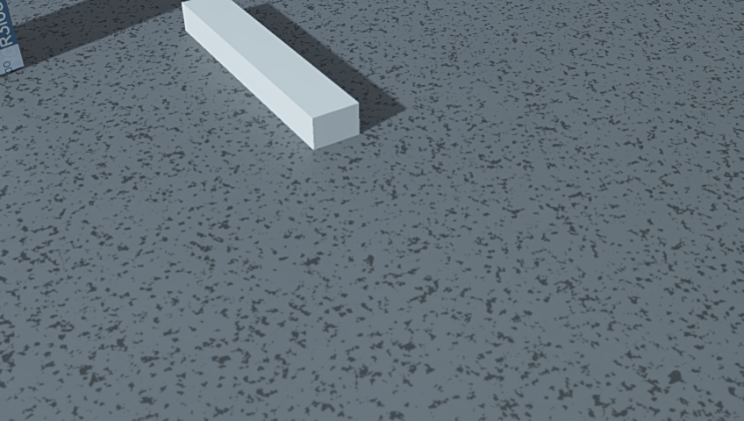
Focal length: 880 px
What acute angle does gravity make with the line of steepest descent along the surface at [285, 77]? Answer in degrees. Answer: 90 degrees
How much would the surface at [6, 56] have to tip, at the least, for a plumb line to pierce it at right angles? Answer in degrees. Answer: 90 degrees
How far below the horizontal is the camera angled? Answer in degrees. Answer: 37 degrees
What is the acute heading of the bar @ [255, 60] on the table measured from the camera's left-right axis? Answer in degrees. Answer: 57 degrees
